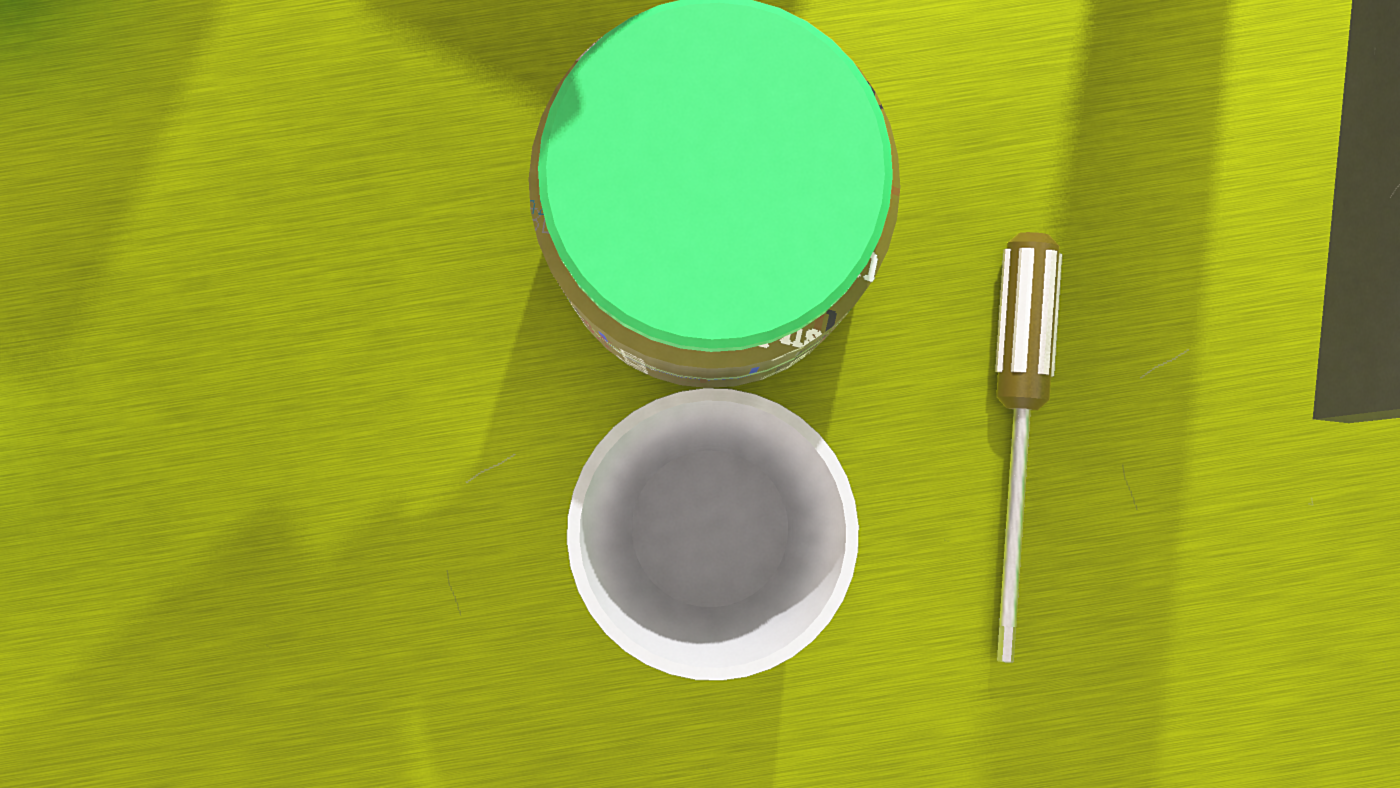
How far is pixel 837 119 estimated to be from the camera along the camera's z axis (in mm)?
489

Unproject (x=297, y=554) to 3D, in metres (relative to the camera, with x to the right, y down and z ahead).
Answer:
(-0.115, 0.046, 0.602)

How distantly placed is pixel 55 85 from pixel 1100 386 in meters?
0.31

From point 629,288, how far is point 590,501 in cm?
6.8

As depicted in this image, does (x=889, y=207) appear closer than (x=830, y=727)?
Yes

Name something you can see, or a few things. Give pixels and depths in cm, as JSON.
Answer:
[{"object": "cup", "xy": [712, 534], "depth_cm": 59.9}, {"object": "jar", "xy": [714, 189], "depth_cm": 48.8}]

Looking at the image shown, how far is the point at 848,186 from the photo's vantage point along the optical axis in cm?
48.9

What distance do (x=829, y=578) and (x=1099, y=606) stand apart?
0.11 m

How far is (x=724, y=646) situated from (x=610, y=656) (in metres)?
0.07

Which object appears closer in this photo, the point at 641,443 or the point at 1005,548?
the point at 641,443

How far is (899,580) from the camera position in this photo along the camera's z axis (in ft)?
1.98

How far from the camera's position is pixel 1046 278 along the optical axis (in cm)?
59.1

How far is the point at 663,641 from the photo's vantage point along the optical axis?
538 mm

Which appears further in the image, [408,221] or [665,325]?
[408,221]

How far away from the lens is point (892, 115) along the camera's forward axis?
60.9cm

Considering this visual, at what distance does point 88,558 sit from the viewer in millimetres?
601

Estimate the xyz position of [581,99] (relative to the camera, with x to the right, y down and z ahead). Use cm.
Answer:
(-2.7, -6.8, 48.9)

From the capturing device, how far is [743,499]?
599mm
